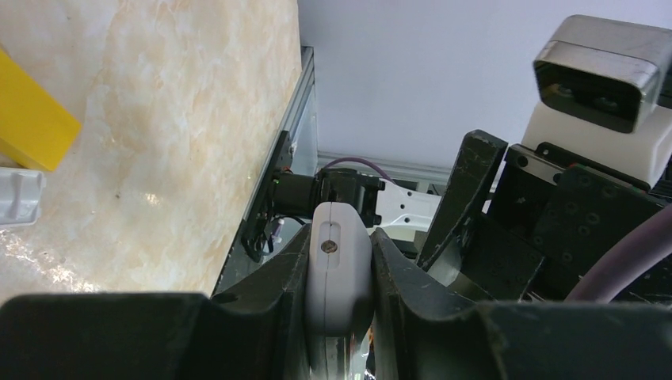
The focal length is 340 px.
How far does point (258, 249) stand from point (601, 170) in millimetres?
378

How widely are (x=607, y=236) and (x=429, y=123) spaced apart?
2.012 feet

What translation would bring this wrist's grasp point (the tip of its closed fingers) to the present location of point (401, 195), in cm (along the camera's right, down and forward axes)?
(8.0, -1.3, 31.1)

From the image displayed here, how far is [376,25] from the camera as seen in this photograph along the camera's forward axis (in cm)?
58.9

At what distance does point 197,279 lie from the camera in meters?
0.32

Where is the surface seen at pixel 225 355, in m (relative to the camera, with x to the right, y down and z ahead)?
(-0.015, 0.021, 0.044)

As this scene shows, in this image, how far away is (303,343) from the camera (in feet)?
0.31

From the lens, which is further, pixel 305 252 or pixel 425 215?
pixel 425 215

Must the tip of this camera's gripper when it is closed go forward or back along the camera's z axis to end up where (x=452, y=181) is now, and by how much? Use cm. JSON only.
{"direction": "forward", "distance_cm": 3.9}

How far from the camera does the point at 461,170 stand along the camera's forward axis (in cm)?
18.5

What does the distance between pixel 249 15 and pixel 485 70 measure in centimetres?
45.3

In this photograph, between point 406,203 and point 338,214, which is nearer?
point 338,214

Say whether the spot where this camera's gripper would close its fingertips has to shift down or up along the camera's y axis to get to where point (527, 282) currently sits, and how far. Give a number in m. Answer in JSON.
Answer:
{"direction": "down", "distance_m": 0.032}

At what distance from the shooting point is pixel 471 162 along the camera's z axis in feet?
0.60

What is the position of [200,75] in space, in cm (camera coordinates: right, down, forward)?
(-11.3, -9.1, 27.1)

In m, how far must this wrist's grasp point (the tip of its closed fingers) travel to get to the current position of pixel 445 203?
0.07

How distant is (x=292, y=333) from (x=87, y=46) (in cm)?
17.6

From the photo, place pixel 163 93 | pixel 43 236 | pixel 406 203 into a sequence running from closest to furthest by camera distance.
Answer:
pixel 43 236
pixel 163 93
pixel 406 203

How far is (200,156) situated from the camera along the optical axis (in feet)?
0.95

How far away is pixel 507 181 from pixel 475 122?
22.72 inches

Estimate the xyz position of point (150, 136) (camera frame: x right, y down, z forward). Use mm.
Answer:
(-124, -35, 222)

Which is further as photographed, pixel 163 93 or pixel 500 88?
pixel 500 88

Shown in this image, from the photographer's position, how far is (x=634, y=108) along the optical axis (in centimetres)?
12.6

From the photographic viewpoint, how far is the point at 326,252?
10.7 centimetres

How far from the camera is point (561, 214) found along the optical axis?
0.17 metres

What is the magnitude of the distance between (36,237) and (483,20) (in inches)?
24.43

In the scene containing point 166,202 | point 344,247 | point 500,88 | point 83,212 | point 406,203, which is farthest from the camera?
point 500,88
